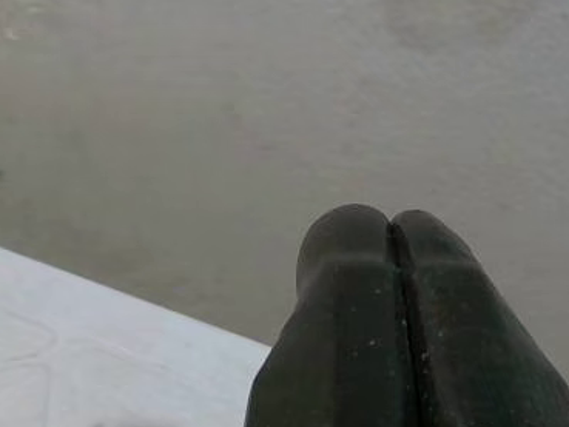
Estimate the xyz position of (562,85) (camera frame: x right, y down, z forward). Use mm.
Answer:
(128, -59, 278)

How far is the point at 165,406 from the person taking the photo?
23.4 cm

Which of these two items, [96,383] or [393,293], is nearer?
[393,293]

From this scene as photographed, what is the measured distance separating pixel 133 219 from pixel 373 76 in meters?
0.222

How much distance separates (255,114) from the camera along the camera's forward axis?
368mm

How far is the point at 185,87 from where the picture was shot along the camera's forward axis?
38.3 cm

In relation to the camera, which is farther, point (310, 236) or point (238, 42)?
point (238, 42)

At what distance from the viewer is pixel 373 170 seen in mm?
348

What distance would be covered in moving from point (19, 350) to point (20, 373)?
12 millimetres

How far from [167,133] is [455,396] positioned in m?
0.366

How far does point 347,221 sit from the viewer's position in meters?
0.095

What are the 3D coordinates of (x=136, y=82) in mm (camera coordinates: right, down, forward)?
(-92, -82, 400)

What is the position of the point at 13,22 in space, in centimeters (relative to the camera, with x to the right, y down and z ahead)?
(-17.9, -12.7, 42.6)

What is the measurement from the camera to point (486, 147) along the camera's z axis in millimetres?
310

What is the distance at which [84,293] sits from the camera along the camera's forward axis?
28.7 cm

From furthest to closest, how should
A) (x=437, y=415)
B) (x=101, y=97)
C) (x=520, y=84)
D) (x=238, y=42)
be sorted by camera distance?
(x=101, y=97), (x=238, y=42), (x=520, y=84), (x=437, y=415)

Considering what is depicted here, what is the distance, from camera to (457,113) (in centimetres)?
30.9

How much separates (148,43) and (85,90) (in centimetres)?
6.9

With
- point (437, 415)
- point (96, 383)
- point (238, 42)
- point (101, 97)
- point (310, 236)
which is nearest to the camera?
point (437, 415)

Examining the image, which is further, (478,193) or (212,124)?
(212,124)

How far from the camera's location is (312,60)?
33.3 cm

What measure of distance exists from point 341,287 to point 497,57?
24.7 centimetres

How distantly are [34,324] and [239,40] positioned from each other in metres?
0.180
